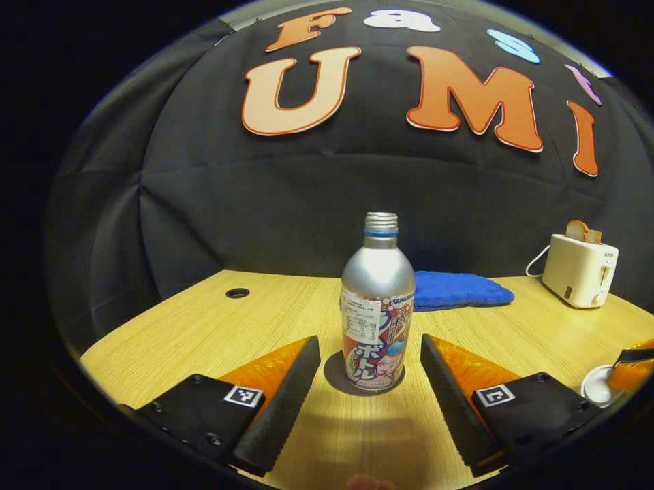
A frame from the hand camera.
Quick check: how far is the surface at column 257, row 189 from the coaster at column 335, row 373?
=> ~0.481 m
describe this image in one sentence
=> A wide-angle gripper view of a silver bottle on a light wooden table, with a blue cloth and a white toaster behind it and big letters on a black curtain.
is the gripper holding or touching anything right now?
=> No, the jaws are open with a gap on either side of the bottle between them.
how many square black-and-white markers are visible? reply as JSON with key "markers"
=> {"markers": 2}
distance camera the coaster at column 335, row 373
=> ~0.197 m
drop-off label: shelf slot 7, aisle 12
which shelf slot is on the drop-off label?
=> Shelf slot 7
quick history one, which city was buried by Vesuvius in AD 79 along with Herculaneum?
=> Pompeii was buried by that eruption.
